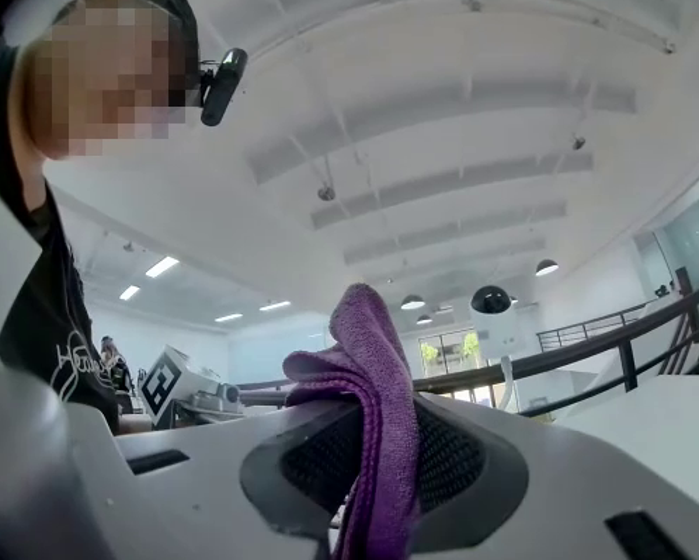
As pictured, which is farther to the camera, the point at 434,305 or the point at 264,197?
the point at 434,305

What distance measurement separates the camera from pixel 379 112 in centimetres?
224.5

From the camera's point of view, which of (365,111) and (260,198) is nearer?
(365,111)

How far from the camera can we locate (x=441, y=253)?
17.122 ft

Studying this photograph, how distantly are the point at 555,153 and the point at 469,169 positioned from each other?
67.82 inches

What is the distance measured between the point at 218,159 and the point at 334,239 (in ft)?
9.249

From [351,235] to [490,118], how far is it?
134.37 inches

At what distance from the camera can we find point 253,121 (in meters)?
2.172

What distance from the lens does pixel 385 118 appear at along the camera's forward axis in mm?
2309

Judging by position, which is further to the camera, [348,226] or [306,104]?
[348,226]

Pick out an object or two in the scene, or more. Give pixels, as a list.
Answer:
- folded cloth (371, 428)

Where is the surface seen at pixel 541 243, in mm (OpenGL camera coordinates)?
(5584, 1180, -4691)

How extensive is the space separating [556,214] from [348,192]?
5.071 meters

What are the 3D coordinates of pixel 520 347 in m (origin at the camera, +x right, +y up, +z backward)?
(0.273, -0.109, -0.265)

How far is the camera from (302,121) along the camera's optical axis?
7.497ft

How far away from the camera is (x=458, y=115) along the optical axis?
2.038 m

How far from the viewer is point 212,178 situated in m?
2.484

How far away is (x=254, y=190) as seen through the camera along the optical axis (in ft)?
9.803
